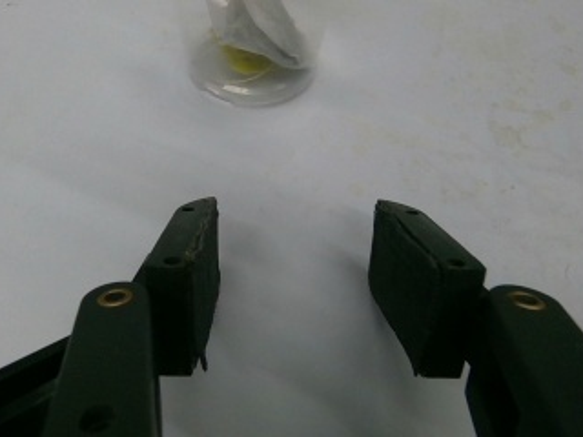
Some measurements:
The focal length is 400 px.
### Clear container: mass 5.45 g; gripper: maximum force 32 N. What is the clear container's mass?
5.45 g

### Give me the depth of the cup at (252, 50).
131 mm from the camera.

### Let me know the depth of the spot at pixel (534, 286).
About 114 mm from the camera.

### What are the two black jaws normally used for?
Gripping objects

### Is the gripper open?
Yes, it is open

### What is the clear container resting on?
A white surface

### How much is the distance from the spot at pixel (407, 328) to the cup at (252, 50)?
I'd say 100 mm.

